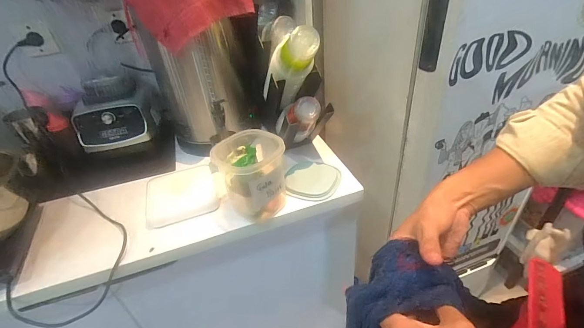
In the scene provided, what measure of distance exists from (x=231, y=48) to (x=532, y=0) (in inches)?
26.65

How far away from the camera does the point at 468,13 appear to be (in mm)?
578

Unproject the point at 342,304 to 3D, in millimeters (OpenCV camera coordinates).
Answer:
(176, 492, 1059)

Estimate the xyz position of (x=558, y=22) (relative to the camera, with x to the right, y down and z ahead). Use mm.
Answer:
(594, -314, 673)

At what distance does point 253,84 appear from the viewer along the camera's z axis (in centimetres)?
92.3

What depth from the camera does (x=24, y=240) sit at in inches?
26.68

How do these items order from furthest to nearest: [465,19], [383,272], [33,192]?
[33,192] > [465,19] > [383,272]

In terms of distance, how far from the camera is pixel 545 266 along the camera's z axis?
10.53 inches

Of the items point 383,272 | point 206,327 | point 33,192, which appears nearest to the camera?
point 383,272

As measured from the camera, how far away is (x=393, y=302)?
12.03 inches

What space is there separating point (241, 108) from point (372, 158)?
0.460 meters

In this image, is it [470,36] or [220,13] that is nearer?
[470,36]

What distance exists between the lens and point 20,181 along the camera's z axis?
770 millimetres

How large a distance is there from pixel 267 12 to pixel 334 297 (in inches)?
36.30

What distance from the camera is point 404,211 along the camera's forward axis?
2.812 ft

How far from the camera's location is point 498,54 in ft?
2.161

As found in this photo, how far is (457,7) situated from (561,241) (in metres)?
0.469

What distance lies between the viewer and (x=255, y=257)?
30.94 inches

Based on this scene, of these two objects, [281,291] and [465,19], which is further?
[281,291]

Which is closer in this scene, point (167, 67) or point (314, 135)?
point (167, 67)

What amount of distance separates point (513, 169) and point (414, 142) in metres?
0.370

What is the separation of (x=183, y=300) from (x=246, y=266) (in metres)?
0.189

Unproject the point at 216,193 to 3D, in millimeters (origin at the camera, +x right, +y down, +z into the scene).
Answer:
(-187, 73, 755)
